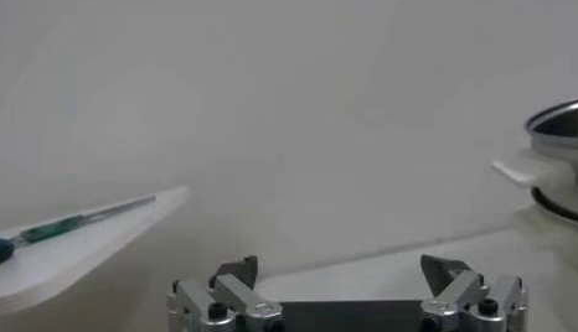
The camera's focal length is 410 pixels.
quick check: pixel [130, 283] or pixel [6, 32] closer to cam?
Answer:
Pixel [6, 32]
quick check: pixel [297, 17] or pixel [269, 284] closer to cam?
Answer:
Pixel [297, 17]
Report the point-to-point distance between pixel [297, 17] and pixel [269, 284]. Use centimetres.
Answer:
46.2 cm
What is the direct line distance between pixel [6, 32] and pixel [481, 170]? Use centimetres.
Answer:
81.8 cm
What distance separates pixel [481, 170] from the camera? Use centimetres.
Answer:
68.3 cm
